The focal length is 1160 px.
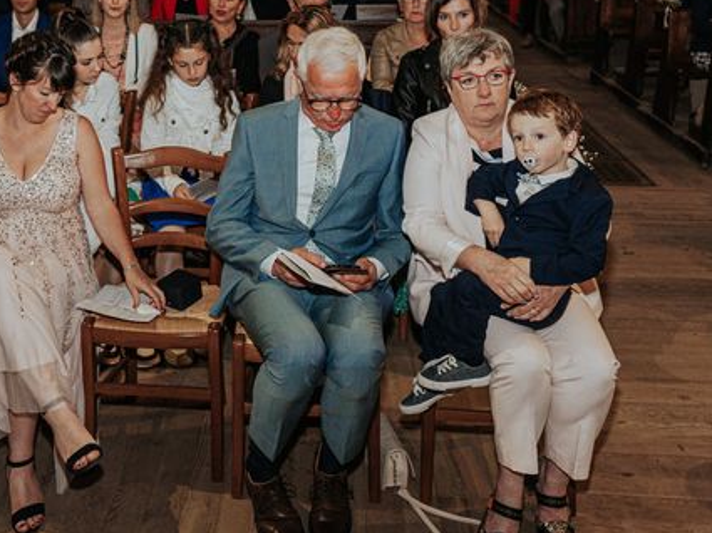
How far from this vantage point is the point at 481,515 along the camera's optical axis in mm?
3516

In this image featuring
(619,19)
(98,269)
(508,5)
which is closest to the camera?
(98,269)

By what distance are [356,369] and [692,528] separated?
111 cm

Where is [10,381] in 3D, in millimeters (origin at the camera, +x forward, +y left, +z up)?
(3314, 992, -330)

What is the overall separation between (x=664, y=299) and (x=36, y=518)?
122 inches

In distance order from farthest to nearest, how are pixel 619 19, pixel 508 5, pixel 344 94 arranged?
pixel 508 5 → pixel 619 19 → pixel 344 94

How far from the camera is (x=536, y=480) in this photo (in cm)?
357

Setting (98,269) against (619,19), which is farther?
(619,19)

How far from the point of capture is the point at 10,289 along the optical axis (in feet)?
10.9

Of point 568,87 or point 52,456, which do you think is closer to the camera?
point 52,456

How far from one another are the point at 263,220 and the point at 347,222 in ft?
0.85

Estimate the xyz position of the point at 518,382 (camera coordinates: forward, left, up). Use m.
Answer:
(3.12, -0.43, -0.31)

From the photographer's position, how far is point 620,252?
5.99 metres

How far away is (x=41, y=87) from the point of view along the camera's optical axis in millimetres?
3387

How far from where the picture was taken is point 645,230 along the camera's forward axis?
6373 mm

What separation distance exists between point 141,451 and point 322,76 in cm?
142

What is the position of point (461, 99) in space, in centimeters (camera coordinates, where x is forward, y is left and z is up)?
(347, -32, 50)

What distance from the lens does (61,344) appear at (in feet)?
11.5

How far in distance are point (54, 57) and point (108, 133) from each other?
125 cm

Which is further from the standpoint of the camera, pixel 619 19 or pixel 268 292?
pixel 619 19

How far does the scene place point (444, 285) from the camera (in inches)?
134

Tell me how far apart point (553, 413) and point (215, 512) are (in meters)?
1.05

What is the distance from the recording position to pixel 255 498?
11.0 ft
